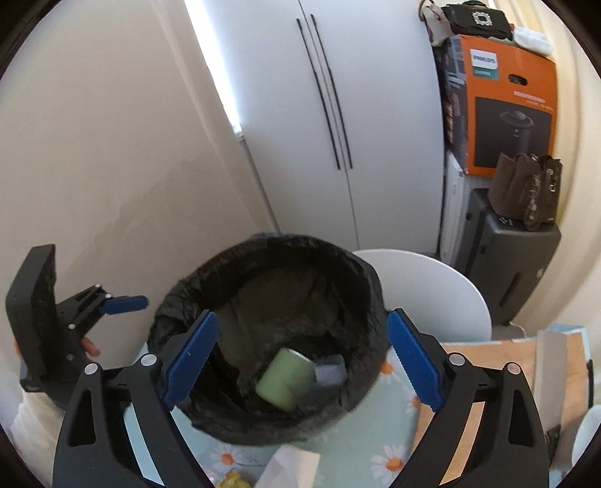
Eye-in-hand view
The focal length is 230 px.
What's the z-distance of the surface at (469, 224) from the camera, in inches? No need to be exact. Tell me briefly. The camera is separated from the surface at (469, 224) by 30 in.
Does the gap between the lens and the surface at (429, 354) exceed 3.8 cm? yes
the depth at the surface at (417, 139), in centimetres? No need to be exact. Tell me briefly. From where the picture was taken, the surface at (417, 139) is about 86 cm away.
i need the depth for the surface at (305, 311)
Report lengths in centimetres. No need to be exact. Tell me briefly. Along the camera's viewing axis, the surface at (305, 311) is 37 cm out.
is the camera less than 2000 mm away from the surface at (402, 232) yes
